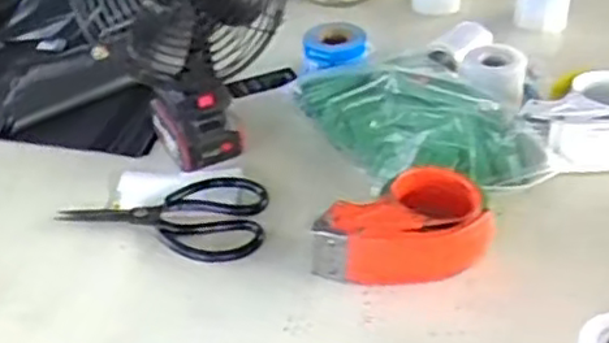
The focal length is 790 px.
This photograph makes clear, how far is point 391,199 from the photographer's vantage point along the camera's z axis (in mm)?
750

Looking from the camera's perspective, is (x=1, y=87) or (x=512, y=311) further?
(x=1, y=87)

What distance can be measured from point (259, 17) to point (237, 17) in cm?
2.4

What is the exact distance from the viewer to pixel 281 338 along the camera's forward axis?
690mm

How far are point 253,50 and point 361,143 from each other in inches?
6.97

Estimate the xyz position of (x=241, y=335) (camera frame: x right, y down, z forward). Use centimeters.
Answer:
(-5.6, 14.5, 68.8)

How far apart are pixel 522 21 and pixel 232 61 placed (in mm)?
727

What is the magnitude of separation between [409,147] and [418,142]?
0.45 inches

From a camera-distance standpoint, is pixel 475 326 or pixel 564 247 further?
pixel 564 247

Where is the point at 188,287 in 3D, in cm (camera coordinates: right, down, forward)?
(-11.0, 11.0, 73.6)

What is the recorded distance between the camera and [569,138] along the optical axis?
2.938 feet

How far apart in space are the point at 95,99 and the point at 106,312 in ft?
1.090

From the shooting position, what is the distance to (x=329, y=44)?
3.591ft

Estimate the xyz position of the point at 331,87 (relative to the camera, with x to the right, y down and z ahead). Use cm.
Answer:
(3.2, -10.4, 98.2)

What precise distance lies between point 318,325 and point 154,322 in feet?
0.479

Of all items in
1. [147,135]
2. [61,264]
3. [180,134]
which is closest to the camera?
[61,264]

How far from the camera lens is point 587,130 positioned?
0.899 meters

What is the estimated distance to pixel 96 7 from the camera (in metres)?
0.713

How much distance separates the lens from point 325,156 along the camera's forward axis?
36.05 inches

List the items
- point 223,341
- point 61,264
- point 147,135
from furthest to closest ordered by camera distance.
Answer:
1. point 147,135
2. point 61,264
3. point 223,341

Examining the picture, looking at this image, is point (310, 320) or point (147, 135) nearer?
point (310, 320)

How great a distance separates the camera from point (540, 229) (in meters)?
0.798

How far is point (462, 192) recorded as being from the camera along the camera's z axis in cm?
78.0
